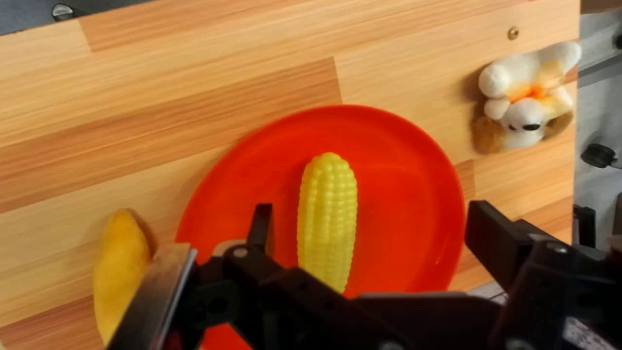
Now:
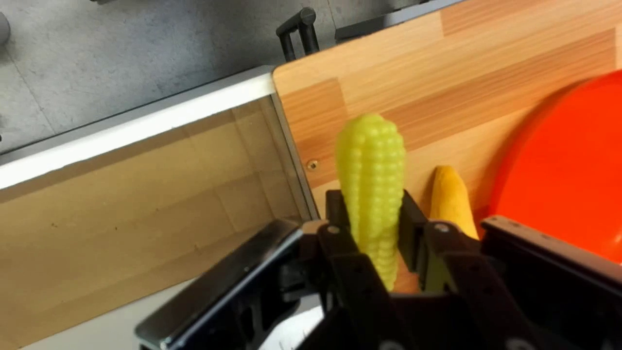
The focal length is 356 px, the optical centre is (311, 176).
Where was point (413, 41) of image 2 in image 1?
[44, 54]
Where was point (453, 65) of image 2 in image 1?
[114, 88]
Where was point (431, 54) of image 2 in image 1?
[77, 73]
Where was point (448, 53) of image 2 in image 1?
[102, 73]
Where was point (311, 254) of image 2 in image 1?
on the gripper
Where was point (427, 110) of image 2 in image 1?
[87, 142]
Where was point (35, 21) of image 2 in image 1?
out of view
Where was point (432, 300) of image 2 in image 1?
on the gripper
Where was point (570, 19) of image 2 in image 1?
[269, 44]
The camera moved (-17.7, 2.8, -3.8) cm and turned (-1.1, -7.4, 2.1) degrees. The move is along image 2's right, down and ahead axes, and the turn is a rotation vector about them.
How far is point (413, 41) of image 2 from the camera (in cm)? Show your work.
Same point in image 1: (44, 54)
Lens distortion: small
Without the rotation = (44, 54) rotated by (1.1, 7.4, -2.1) degrees = (105, 65)
Parallax in x = 105 - 413 = -308 px
Pixels from centre = 105 - 311 = -206 px
Depth = (focal length × move right - pixels from centre × move ahead) / parallax = (356 × (-17.7) - (-206) × (-3.8)) / (-308) = (-6301.2 - 782.8) / (-308) = -7084 / (-308) = 23.0 cm
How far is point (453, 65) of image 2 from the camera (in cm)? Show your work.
Same point in image 1: (114, 88)
Lens distortion: small
Without the rotation = (114, 88) rotated by (1.1, 7.4, -2.1) degrees = (167, 92)
Parallax in x = 167 - 453 = -286 px
Pixels from centre = 167 - 311 = -144 px
Depth = (focal length × move right - pixels from centre × move ahead) / parallax = (356 × (-17.7) - (-144) × (-3.8)) / (-286) = (-6301.2 - 547.2) / (-286) = -6848.4 / (-286) = 23.9 cm
